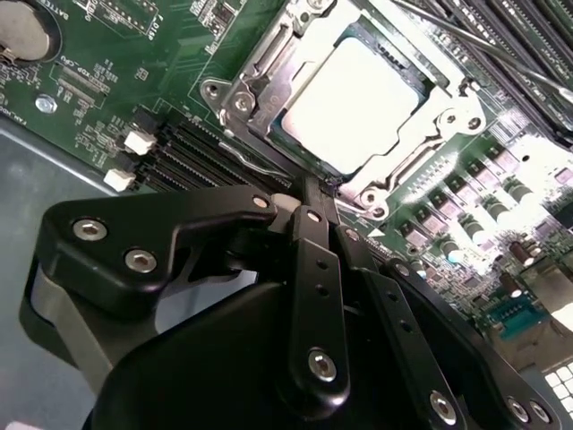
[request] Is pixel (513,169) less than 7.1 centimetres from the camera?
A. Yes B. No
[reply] B
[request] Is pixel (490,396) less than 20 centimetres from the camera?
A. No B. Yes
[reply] B
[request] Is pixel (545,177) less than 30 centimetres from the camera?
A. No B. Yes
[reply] B
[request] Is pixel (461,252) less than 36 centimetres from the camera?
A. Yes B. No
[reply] A
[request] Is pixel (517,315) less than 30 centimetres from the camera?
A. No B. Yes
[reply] B
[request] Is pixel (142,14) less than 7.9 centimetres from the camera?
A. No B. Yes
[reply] A
